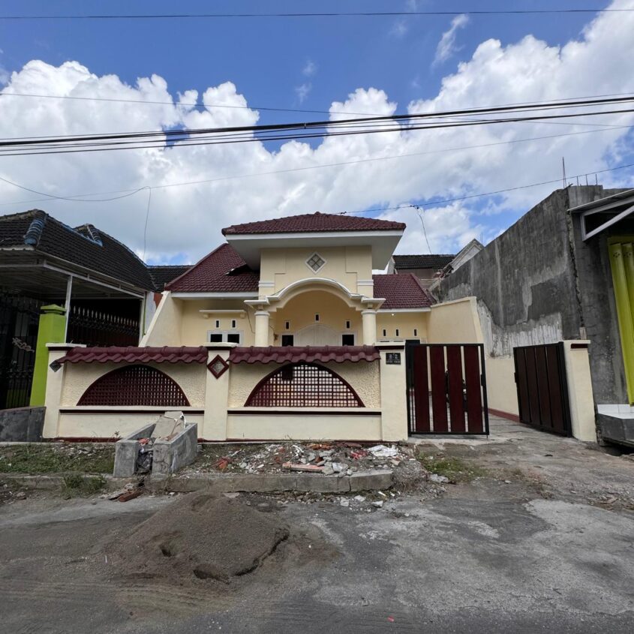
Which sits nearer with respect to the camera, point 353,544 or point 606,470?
point 353,544

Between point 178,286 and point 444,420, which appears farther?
point 178,286

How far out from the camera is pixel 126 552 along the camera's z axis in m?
2.77

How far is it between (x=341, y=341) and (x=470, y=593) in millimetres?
9584

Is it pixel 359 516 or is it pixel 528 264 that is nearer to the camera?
pixel 359 516

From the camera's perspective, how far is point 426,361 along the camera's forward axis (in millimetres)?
6281

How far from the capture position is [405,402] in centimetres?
586

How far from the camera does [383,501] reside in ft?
13.1

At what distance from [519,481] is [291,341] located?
8581mm

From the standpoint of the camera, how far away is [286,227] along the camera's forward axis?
10.1 meters

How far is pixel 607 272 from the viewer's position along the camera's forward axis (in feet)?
21.9

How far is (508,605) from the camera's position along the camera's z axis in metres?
2.22

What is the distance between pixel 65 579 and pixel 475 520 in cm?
367

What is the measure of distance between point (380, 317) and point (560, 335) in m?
7.09

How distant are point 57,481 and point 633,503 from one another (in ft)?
23.7

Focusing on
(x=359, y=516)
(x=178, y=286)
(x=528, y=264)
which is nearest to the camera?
(x=359, y=516)

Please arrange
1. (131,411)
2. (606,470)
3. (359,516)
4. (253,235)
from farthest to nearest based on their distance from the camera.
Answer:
1. (253,235)
2. (131,411)
3. (606,470)
4. (359,516)

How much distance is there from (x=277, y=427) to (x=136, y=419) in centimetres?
262

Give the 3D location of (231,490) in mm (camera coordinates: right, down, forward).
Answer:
(-1107, 2243, 4328)

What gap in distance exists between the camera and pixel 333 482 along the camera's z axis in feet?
14.1

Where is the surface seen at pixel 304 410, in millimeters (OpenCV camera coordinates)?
(-226, 1648, 5926)

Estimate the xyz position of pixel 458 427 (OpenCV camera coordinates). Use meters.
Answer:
(2.62, 2.04, 6.18)

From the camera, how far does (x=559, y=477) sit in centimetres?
466
